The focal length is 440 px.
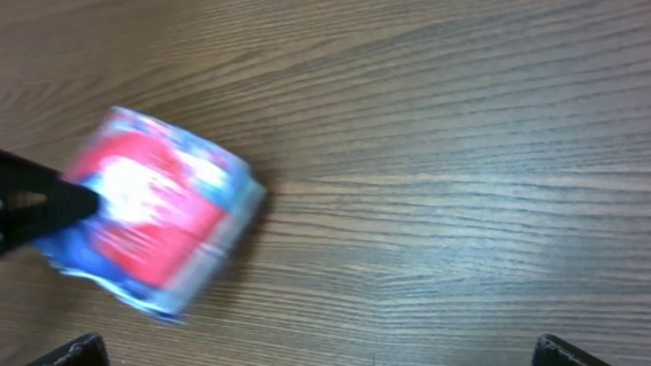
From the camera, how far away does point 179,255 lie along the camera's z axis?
29.7 cm

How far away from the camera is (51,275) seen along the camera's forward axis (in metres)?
0.426

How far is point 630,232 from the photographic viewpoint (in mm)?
271

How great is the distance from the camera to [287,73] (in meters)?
0.381

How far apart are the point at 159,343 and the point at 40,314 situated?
0.150 m

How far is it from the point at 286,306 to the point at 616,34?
30.2 centimetres

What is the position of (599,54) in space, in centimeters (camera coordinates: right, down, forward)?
(18.5, -8.7, 29.9)

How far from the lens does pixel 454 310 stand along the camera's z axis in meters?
0.295

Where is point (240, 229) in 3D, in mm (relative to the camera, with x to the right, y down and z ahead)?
(-64, 36, 328)

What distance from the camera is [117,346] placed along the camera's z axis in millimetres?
381

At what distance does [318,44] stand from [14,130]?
0.376 metres

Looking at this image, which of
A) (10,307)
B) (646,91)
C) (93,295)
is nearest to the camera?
(646,91)

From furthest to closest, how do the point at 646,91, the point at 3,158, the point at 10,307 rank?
the point at 10,307 > the point at 646,91 > the point at 3,158

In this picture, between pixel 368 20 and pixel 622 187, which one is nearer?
pixel 622 187

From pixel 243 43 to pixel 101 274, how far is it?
0.235 m

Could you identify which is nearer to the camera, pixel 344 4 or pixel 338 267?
pixel 338 267

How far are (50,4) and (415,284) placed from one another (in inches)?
20.86

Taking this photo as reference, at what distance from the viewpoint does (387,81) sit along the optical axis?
348 millimetres

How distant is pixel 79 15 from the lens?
495mm

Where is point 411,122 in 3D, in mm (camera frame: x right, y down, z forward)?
(65, -46, 334)

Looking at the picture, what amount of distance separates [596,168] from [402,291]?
0.497ft

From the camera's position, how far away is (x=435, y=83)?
1.096ft
